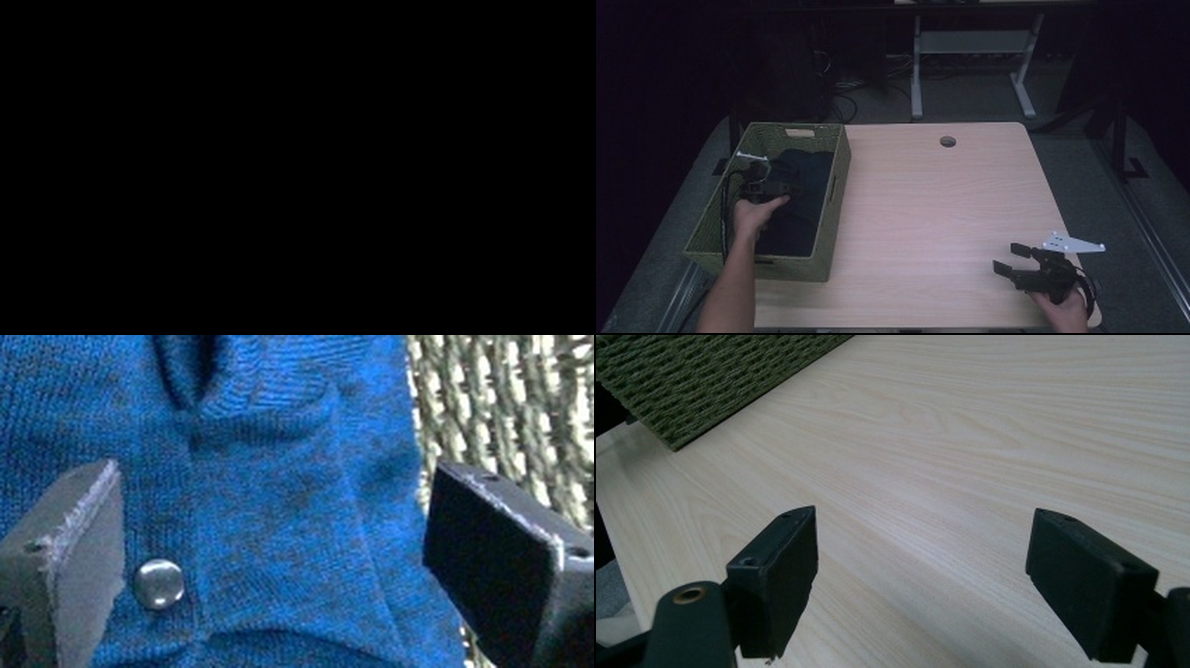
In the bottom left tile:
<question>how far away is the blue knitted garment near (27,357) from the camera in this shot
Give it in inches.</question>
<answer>About 4.5 in from the camera.</answer>
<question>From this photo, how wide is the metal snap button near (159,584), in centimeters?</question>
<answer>I'd estimate 1.1 cm.</answer>
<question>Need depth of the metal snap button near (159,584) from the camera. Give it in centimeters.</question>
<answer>12.5 cm or so.</answer>
